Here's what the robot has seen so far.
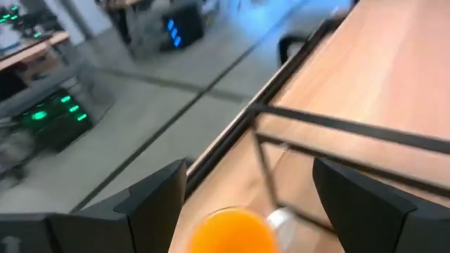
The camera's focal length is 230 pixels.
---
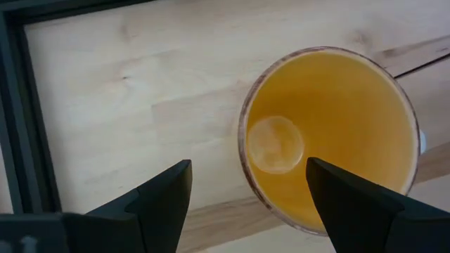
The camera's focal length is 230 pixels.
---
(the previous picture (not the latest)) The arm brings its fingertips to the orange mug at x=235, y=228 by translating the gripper 0.2 cm left, 10.9 cm down and 7.5 cm forward.
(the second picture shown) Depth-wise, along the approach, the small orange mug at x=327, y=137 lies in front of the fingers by 5.9 cm.
